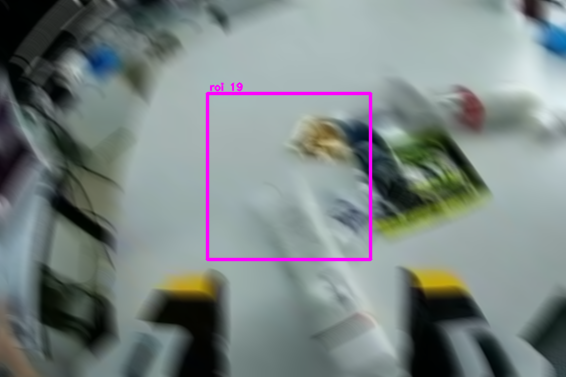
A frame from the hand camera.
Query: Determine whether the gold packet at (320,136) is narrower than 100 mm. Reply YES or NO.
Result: YES.
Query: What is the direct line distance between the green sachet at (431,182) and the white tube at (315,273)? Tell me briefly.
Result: Estimated: 137 mm.
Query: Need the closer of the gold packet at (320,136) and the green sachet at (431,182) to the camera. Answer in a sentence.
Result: The green sachet is the nearer one.
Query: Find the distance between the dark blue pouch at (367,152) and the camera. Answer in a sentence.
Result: It's roughly 245 mm from the lens.
